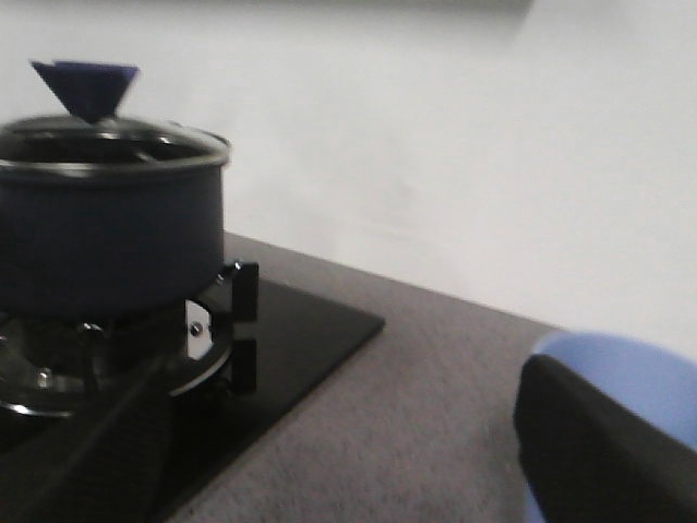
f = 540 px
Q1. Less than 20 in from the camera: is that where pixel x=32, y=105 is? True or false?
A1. false

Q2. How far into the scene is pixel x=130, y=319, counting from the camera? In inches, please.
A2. 13.7 in

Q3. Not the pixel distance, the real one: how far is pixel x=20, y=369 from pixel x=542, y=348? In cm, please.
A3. 31.8 cm

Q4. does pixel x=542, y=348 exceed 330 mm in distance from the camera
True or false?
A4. false

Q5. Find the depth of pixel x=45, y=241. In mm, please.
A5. 288 mm

